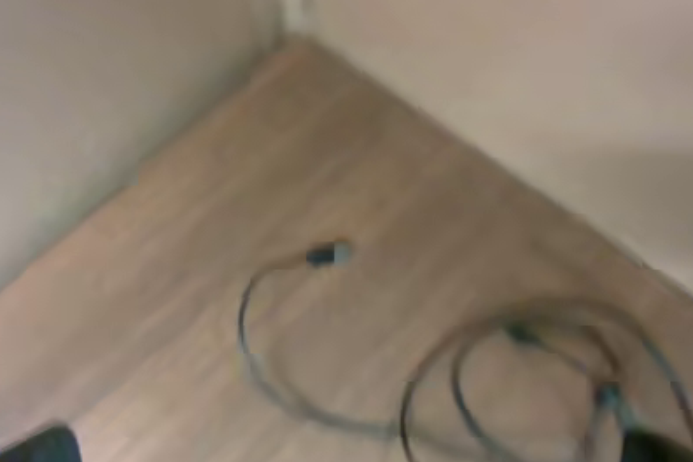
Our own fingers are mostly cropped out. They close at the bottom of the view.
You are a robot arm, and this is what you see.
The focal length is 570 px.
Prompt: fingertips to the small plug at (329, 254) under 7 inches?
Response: Nope

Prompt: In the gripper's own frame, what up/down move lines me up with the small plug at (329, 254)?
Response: 4.6 inches down

